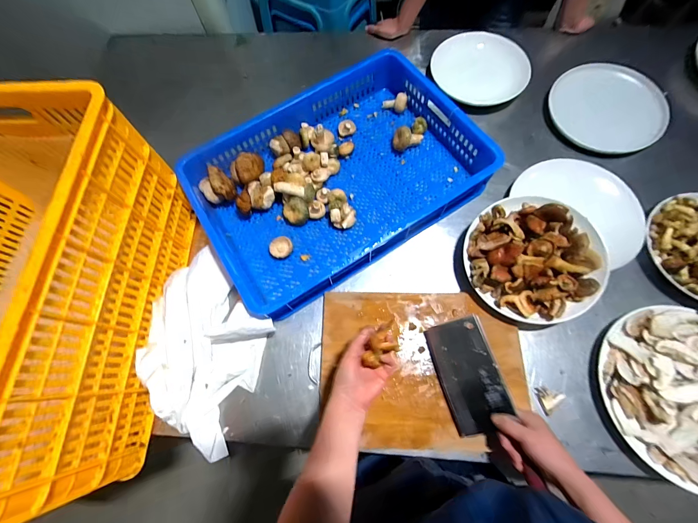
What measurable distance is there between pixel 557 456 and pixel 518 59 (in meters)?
0.901

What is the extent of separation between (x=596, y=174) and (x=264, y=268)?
74.4 cm

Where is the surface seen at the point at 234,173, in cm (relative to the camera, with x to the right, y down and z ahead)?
(-26.5, -20.2, 70.8)

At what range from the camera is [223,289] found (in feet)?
2.140

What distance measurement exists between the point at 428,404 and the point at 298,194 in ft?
1.597

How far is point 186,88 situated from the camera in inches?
41.54

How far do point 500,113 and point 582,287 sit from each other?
53.3cm

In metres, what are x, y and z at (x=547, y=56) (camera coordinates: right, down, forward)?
(0.636, -0.656, 0.982)

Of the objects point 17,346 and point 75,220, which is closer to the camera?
point 17,346

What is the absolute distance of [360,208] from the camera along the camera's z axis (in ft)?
2.345

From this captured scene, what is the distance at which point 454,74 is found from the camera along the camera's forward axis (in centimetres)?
87.0

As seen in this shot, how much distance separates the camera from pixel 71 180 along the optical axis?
41.0cm

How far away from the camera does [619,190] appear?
649mm

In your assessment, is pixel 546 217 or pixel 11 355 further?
pixel 546 217

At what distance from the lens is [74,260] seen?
1.400 ft

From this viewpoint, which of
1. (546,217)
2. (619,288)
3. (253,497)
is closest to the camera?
(546,217)

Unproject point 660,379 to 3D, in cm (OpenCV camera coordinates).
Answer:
(52.3, 19.9, 51.5)

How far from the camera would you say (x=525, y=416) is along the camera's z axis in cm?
48.0

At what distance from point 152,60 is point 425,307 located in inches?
44.01

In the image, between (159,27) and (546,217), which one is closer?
(546,217)

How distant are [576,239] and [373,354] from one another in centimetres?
43.3

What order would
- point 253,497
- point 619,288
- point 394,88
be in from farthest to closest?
point 253,497 → point 394,88 → point 619,288

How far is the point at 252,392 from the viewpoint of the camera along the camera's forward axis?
0.583 metres
